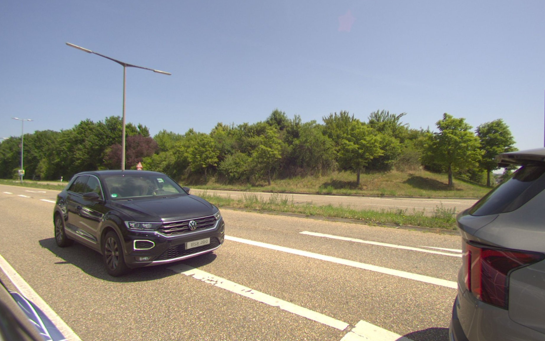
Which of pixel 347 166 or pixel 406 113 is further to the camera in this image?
pixel 406 113

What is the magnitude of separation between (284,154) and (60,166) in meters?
72.5

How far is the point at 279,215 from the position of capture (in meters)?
9.96

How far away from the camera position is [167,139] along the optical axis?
52163mm

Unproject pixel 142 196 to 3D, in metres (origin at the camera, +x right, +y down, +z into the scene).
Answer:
(-2.66, 0.51, 5.96)

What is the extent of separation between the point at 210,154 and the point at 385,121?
22.1 metres

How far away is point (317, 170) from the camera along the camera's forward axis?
3284 cm

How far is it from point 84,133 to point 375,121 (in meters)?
62.3

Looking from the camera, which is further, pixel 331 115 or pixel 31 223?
pixel 331 115

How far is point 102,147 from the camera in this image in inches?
2282

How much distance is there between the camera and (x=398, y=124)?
3575cm

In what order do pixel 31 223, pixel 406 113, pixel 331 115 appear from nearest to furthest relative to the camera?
pixel 31 223 < pixel 331 115 < pixel 406 113

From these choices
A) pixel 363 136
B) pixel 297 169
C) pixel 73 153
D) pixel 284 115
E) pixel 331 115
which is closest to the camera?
pixel 363 136

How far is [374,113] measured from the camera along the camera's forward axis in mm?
41106

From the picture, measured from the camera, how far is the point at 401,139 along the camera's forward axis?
35.6 meters

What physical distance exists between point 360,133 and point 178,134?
43774 millimetres

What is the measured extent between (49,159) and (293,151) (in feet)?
236

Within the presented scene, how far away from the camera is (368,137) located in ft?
108

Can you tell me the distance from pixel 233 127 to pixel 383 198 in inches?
1215

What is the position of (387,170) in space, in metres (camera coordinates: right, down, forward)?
(12.78, -0.04, 32.67)

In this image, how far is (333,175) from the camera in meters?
31.6

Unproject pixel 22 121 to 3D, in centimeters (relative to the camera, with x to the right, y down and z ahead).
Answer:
(-3427, -649, 3989)

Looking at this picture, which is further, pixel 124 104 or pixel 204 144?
pixel 204 144
